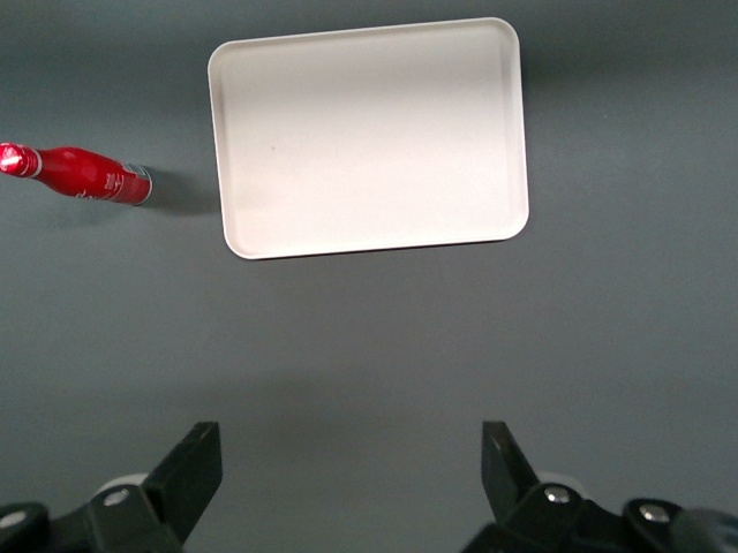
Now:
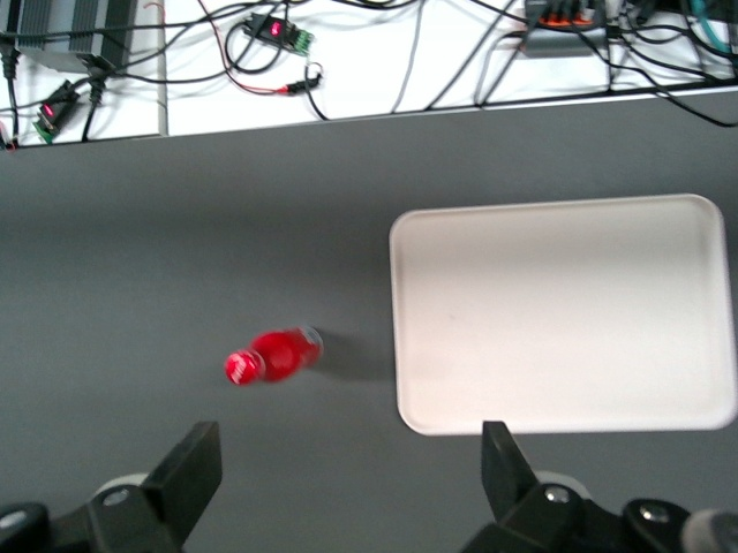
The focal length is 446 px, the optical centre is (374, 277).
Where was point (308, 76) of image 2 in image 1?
out of view
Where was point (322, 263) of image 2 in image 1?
[145, 100]
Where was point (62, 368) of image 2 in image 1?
out of view
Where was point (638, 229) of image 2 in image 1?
[445, 55]
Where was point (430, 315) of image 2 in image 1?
[252, 146]
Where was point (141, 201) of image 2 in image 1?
out of view
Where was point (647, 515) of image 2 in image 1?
on the gripper
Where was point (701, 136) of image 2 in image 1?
out of view
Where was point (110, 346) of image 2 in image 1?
out of view
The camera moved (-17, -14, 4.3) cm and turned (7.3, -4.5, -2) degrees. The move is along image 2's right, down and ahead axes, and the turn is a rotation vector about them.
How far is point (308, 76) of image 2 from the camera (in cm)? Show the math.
Match in image 1: out of view, so can't triangulate
Estimated depth ≈ 58.1 cm
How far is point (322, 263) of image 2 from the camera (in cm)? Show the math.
Match in image 1: (145, 100)
Lens distortion: small
With the camera's turn undone = (145, 100) rotated by (-7.3, 4.5, 2) degrees = (201, 161)
Disparity in x = 201 - 322 = -121 px
Pixels from centre = 201 - 374 = -173 px
Depth = (focal length · move right - pixels from centre · move ahead) / disparity = (446 · (-17) - (-173) · 4.3) / (-121) = (-7582 - (-743.9)) / (-121) = -6838.1 / (-121) = 56.5 cm
